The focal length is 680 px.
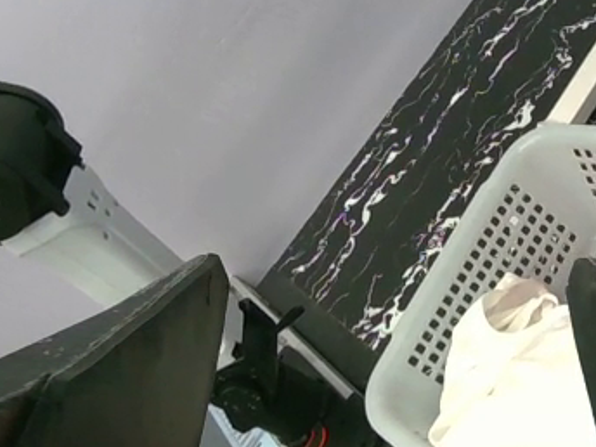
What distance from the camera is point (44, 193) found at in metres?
0.441

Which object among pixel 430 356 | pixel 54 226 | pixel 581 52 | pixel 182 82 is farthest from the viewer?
pixel 182 82

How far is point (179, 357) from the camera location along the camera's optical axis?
12.5cm

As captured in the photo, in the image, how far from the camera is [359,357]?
68.1 cm

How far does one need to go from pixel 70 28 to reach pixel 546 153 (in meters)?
0.548

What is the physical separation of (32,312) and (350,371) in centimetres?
41.1

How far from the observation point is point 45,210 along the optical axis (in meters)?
0.449

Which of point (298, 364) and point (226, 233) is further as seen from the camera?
point (226, 233)

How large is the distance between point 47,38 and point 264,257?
0.386m

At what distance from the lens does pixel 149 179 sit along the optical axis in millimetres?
880

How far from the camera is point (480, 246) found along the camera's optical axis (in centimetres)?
51.3

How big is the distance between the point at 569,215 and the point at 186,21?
52.2cm

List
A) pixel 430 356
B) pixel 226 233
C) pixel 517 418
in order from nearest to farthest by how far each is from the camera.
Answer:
pixel 517 418, pixel 430 356, pixel 226 233

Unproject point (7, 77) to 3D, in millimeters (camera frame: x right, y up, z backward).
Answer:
(-311, 160, -775)

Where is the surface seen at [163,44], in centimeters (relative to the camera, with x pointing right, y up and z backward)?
(-15.8, 21.4, -82.7)

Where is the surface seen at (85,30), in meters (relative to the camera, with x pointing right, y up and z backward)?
(-0.236, 0.218, -0.790)

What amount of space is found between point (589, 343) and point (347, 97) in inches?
33.17

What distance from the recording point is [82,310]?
0.887m

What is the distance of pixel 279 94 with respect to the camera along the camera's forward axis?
0.904 m

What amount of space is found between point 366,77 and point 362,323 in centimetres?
39.5

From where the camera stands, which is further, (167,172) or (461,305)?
(167,172)

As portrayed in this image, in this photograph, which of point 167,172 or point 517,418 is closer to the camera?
point 517,418

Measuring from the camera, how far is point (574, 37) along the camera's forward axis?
705 millimetres
